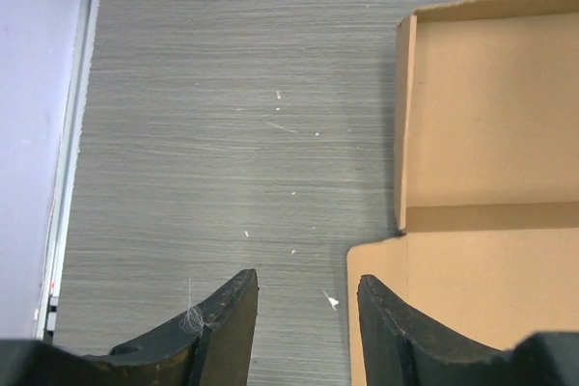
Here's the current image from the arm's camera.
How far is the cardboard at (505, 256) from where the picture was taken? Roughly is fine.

It's 37 cm away.

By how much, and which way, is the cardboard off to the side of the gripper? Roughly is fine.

19 cm to the right, more or less.

